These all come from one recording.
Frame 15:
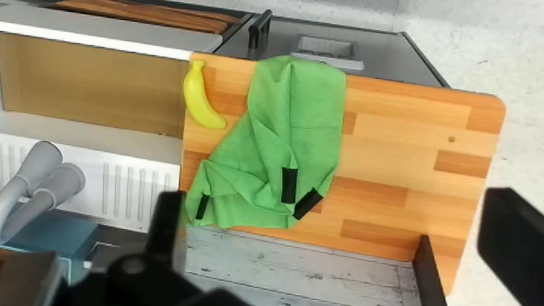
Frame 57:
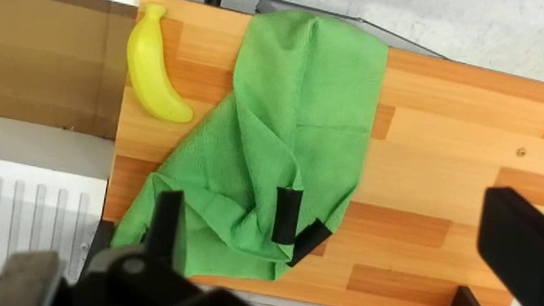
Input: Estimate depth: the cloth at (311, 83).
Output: 0.418 m
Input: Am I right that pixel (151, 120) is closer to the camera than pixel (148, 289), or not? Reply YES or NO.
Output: NO
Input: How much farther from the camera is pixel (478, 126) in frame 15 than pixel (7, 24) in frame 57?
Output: 0.179 m
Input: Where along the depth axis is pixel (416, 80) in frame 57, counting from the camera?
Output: 0.445 m
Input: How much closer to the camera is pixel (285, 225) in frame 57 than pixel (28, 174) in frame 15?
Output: 0.319 m
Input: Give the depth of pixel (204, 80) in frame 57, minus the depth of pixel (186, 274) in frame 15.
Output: -0.244 m
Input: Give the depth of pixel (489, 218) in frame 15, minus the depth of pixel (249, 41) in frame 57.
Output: -0.247 m
